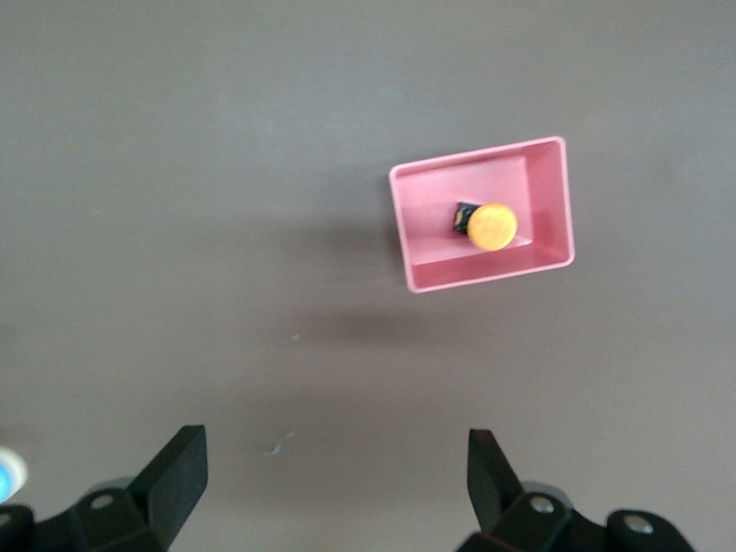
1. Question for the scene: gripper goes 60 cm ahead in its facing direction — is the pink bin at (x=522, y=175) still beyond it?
No.
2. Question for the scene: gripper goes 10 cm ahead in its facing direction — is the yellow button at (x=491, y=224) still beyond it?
Yes.
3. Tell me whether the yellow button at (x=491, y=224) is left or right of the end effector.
Right.
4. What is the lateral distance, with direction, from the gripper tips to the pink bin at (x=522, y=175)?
162 mm right.
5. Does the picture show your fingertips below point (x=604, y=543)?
No.
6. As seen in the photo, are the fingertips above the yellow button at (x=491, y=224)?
No.
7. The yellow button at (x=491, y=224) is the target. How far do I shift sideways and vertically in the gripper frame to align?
111 mm right, then 79 mm up.
